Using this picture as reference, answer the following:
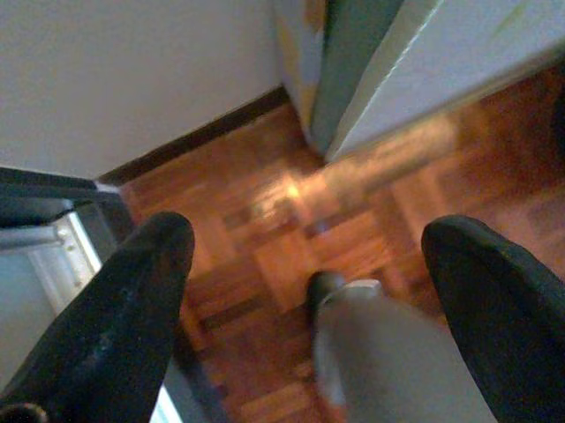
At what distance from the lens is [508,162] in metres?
0.625

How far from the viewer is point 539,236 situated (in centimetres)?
62.8

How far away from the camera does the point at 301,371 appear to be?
625 mm

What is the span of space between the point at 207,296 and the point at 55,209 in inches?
10.87

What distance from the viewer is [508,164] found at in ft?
2.049

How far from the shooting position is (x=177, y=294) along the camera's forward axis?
89 millimetres

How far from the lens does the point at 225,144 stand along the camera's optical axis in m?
0.631

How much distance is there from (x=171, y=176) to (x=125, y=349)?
0.605 metres

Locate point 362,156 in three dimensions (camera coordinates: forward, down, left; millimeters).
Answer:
(627, -100, -139)

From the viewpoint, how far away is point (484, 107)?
0.623 m

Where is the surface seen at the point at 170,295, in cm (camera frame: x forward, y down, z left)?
(8.2, 1.9, 2.6)

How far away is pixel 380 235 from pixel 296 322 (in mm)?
212

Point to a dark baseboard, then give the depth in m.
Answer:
(202, 131), 0.589 m

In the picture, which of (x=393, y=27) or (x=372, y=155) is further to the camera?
(x=372, y=155)

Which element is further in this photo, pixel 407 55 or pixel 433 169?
pixel 433 169

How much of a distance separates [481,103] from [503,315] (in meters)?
0.668

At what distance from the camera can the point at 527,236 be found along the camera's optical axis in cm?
62.7
